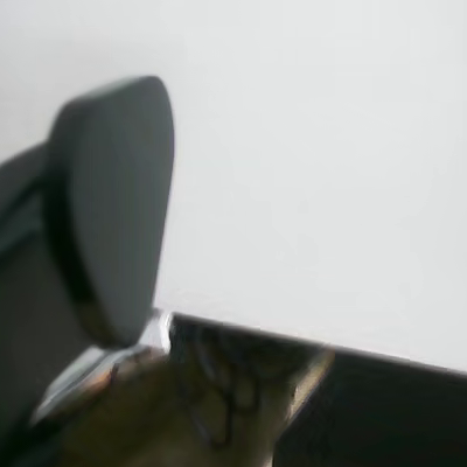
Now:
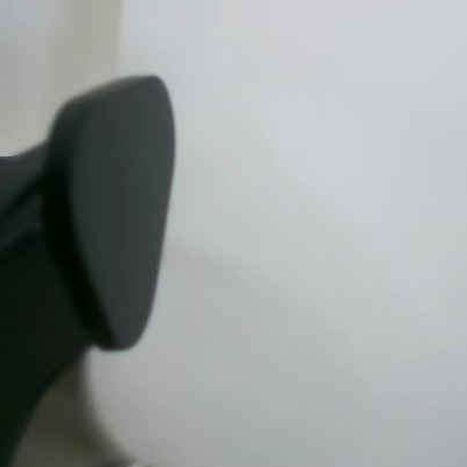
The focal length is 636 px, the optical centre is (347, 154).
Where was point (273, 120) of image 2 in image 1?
out of view
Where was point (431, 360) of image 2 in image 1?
[403, 72]
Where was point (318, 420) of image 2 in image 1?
[269, 180]
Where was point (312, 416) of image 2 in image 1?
[261, 177]
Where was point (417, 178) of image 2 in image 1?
out of view
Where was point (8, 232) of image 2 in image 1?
on the gripper
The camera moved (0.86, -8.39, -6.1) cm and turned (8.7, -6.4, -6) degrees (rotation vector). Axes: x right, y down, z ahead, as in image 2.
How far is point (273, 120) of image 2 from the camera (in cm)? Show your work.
Same point in image 1: out of view, so can't triangulate
Estimated depth ~ 33.1 cm
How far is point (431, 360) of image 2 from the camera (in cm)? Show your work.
Same point in image 1: (403, 72)
Lens distortion: small
With the camera's turn undone = (403, 72) rotated by (-8.7, 6.4, 6) degrees = (478, 178)
Parallax in y = 178 - 360 = -182 px
Pixels from centre = 178 - 154 = 24 px
Depth = (focal length * move down - pixels from centre * move ahead) / parallax = (636 * (-8.39) - 24 * (-6.1)) / (-182) = (-5336.04 - (-146.4)) / (-182) = -5189.64 / (-182) = 28.5 cm
